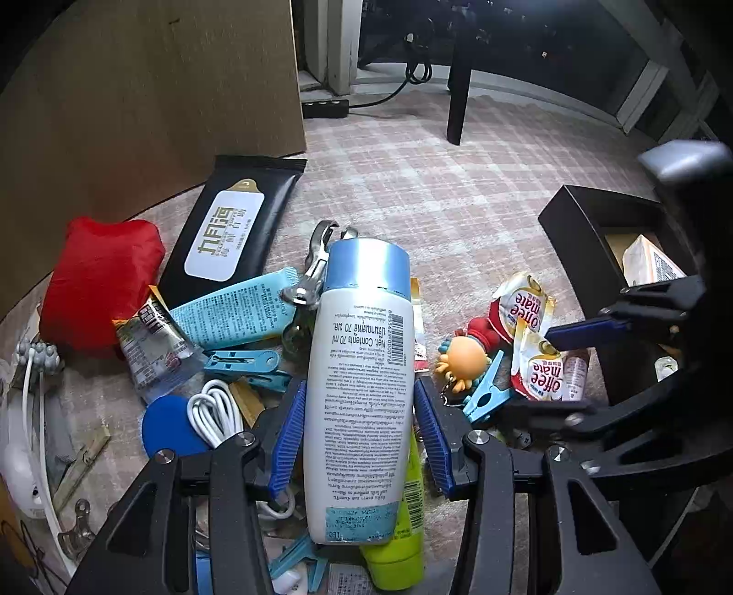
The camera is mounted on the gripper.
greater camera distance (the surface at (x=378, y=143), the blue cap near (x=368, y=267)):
surface at (x=378, y=143)
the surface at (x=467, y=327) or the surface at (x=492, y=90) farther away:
surface at (x=492, y=90)
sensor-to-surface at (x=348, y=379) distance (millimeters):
100
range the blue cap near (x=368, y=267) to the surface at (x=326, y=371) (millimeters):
45
